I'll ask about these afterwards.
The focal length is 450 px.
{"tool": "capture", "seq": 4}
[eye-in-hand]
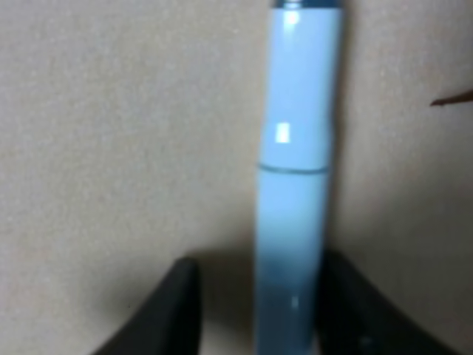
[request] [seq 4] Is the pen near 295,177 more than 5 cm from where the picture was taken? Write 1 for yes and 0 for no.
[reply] 1
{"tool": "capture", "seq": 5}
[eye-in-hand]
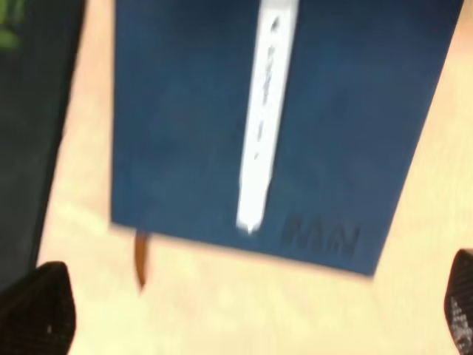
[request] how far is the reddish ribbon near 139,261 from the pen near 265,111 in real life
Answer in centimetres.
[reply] Approx. 13.0 cm
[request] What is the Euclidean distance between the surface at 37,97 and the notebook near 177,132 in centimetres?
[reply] Approx. 8.2 cm
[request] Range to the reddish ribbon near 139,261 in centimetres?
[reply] Approx. 28.6 cm
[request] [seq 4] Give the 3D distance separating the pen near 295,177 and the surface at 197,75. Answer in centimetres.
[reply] Approx. 3.3 cm
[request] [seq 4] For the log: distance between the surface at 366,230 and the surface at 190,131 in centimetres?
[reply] Approx. 5.3 cm
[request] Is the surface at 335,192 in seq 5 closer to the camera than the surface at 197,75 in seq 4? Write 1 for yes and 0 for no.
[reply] 0
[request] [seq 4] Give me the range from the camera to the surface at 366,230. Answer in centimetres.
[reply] Approx. 11.9 cm
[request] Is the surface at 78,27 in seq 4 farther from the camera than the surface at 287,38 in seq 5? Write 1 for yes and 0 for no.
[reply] 0
